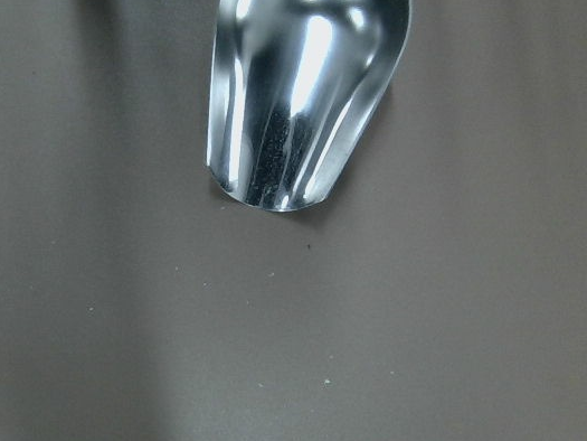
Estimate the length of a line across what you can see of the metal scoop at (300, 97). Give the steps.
Physical size ≈ 9.3 cm
Edges: (209, 93), (380, 101)
Apparent size = √((380 − 209)² + (101 − 93)²) = 171 px
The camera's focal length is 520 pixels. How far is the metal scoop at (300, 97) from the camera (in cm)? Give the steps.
Depth = focal length × physical size / apparent size = 520 × 9.3 / 171 = 28.3 cm
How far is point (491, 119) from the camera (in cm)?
30.1
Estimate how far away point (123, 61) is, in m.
0.29
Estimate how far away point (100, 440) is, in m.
0.30
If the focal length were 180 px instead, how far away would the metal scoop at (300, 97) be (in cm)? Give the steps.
Depth = focal length × physical size / apparent size = 180 × 9.3 / 171 = 9.8 cm
